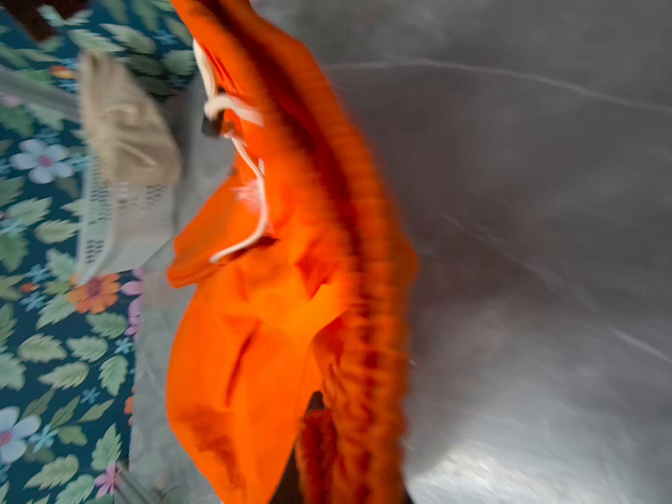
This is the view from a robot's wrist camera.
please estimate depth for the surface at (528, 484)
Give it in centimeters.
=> 15.6 cm
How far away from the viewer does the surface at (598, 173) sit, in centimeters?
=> 14.5 cm
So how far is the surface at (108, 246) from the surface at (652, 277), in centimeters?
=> 58.9 cm
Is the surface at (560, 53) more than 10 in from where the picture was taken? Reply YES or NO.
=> NO
